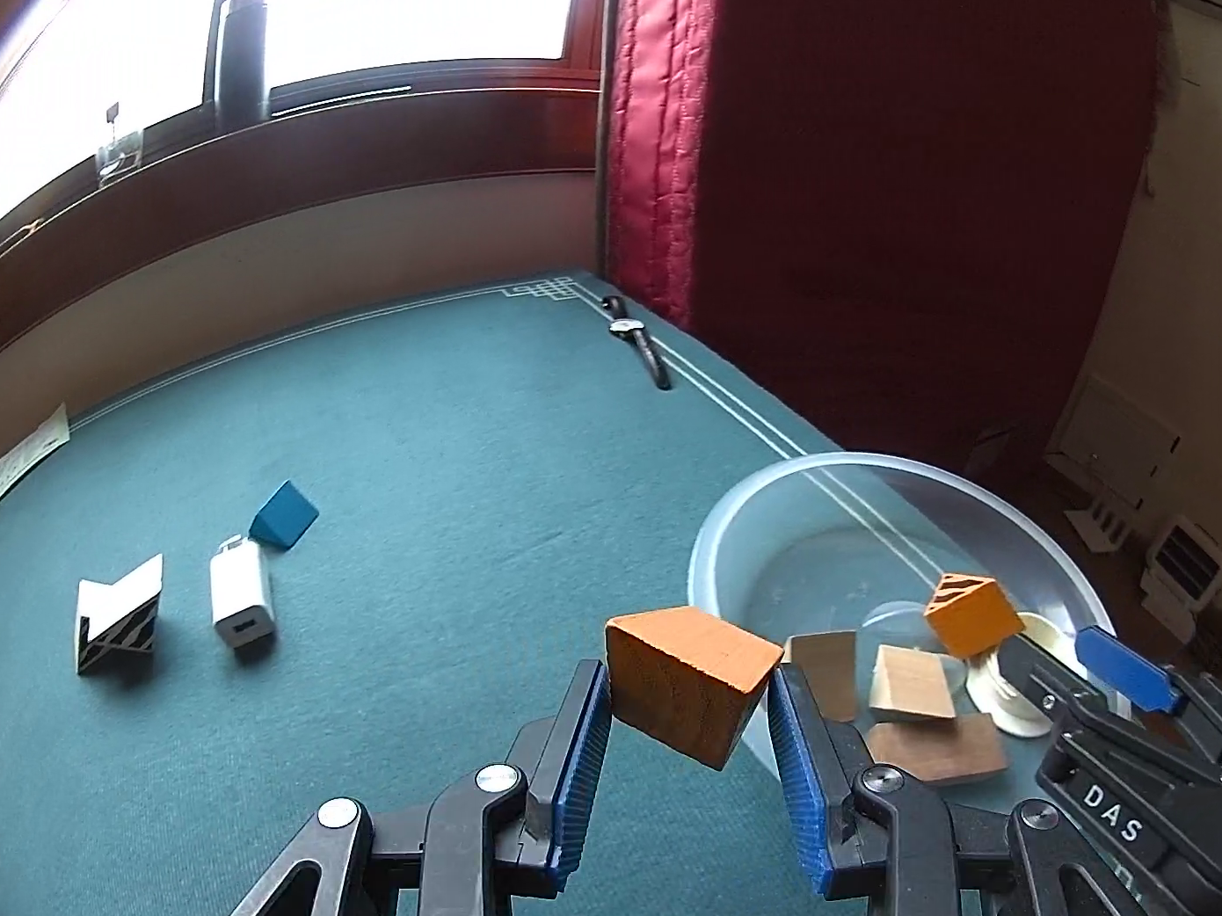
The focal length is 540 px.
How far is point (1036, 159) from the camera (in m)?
0.603
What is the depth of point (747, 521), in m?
0.257
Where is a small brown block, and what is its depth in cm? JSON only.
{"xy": [687, 674], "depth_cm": 9.9}
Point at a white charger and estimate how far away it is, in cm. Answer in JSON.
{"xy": [243, 614], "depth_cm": 17.8}
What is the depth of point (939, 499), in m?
0.304
